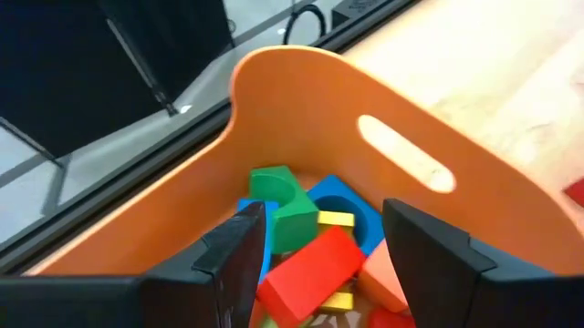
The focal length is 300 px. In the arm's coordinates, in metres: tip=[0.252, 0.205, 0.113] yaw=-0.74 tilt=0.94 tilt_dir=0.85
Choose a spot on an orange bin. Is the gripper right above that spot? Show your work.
Orange bin: at (303, 95)
Going straight down, the gripper lands at: (316, 268)
Error right in the image ~ -0.005 m
Error up in the image ~ 0.089 m
Image right, in the arm's axes = (cos(yaw), sin(yaw)) = (cos(-0.74), sin(-0.74)) = (0.738, -0.674)
Image up, in the arm's axes = (-sin(yaw), cos(yaw)) = (0.674, 0.738)
Move = error right * image right + error up * image up = -0.005 * (0.738, -0.674) + 0.089 * (0.674, 0.738) = (0.056, 0.069) m
Goal = tip + move = (0.252, 0.205) + (0.056, 0.069) = (0.308, 0.274) m
Distance to move = sqrt(0.056**2 + 0.069**2) = 0.089 m
Lined up (within 0.02 m)? 0.089 >= 0.02, so no
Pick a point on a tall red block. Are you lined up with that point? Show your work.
Tall red block: at (298, 285)
Going straight down, the gripper lands at: (316, 268)
Error right in the image ~ -0.010 m
Error up in the image ~ -0.009 m
Image right, in the arm's axes = (cos(yaw), sin(yaw)) = (cos(-0.74), sin(-0.74)) = (0.738, -0.674)
Image up, in the arm's axes = (-sin(yaw), cos(yaw)) = (0.674, 0.738)
Move = error right * image right + error up * image up = -0.010 * (0.738, -0.674) + (-0.009) * (0.674, 0.738) = (-0.013, 0.000) m
Goal = tip + move = (0.252, 0.205) + (-0.013, 0.000) = (0.239, 0.205) m
Distance to move = sqrt((-0.013)**2 + 0.000**2) = 0.013 m
Lined up (within 0.02 m)? 0.013 < 0.02, so yes
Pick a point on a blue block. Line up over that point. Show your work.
Blue block: at (333, 196)
Going straight down, the gripper lands at: (316, 268)
Error right in the image ~ 0.014 m
Error up in the image ~ 0.051 m
Image right, in the arm's axes = (cos(yaw), sin(yaw)) = (cos(-0.74), sin(-0.74)) = (0.738, -0.674)
Image up, in the arm's axes = (-sin(yaw), cos(yaw)) = (0.674, 0.738)
Move = error right * image right + error up * image up = 0.014 * (0.738, -0.674) + 0.051 * (0.674, 0.738) = (0.045, 0.028) m
Goal = tip + move = (0.252, 0.205) + (0.045, 0.028) = (0.297, 0.233) m
Distance to move = sqrt(0.045**2 + 0.028**2) = 0.053 m
Lined up to begin with (within 0.02 m)? 0.053 >= 0.02, so no
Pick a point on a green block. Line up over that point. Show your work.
Green block: at (275, 186)
Going straight down, the gripper lands at: (316, 268)
Error right in the image ~ -0.026 m
Error up in the image ~ 0.059 m
Image right, in the arm's axes = (cos(yaw), sin(yaw)) = (cos(-0.74), sin(-0.74)) = (0.738, -0.674)
Image up, in the arm's axes = (-sin(yaw), cos(yaw)) = (0.674, 0.738)
Move = error right * image right + error up * image up = -0.026 * (0.738, -0.674) + 0.059 * (0.674, 0.738) = (0.021, 0.061) m
Goal = tip + move = (0.252, 0.205) + (0.021, 0.061) = (0.273, 0.266) m
Distance to move = sqrt(0.021**2 + 0.061**2) = 0.065 m
Lined up to begin with (within 0.02 m)? 0.065 >= 0.02, so no
